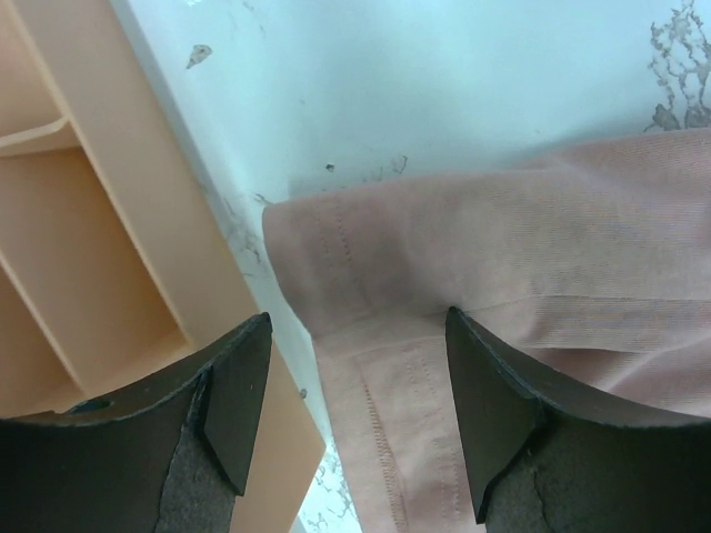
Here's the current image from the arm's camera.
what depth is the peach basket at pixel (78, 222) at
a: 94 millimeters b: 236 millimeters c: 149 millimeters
c
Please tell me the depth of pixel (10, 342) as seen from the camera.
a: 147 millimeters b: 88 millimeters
a
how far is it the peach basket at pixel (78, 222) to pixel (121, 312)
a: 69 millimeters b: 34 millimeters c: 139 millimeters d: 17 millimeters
b
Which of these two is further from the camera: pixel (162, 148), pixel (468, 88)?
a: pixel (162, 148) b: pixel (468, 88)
a
